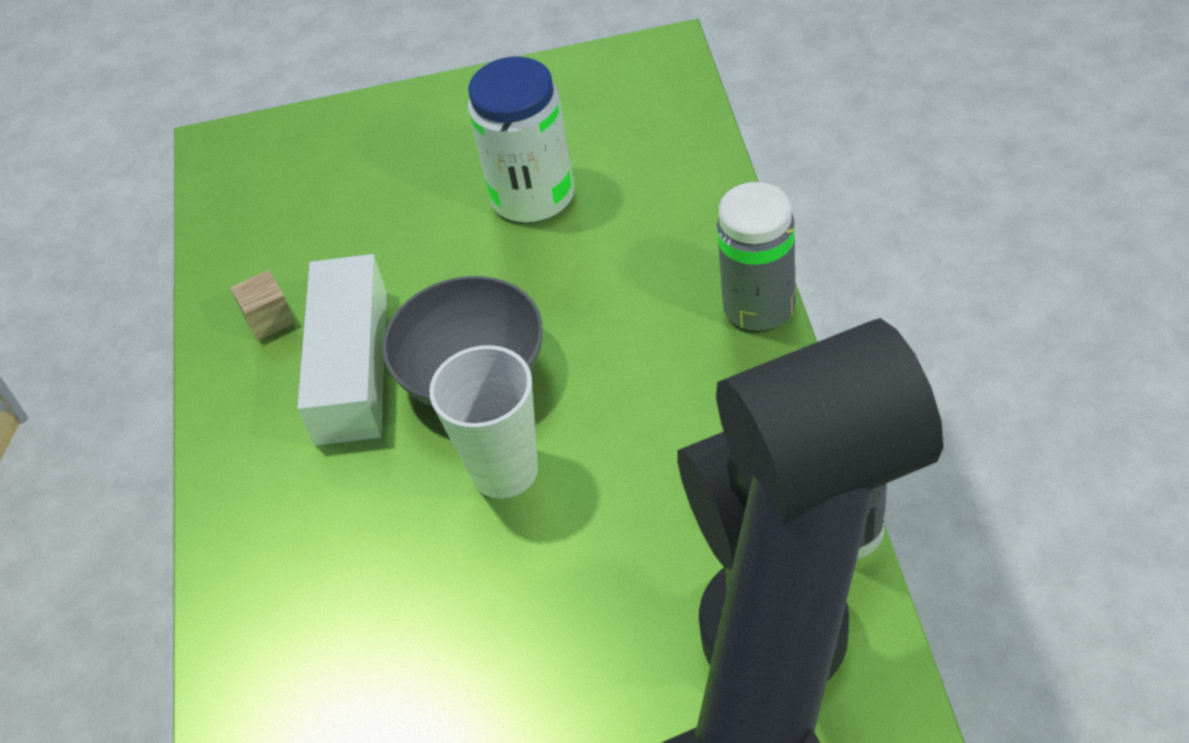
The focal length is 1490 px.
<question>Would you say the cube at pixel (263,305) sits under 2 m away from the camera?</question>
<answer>Yep</answer>
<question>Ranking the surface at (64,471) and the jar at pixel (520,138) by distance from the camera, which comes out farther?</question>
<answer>The surface at (64,471)</answer>
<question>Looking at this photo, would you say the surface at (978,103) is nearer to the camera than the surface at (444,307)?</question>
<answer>Nope</answer>
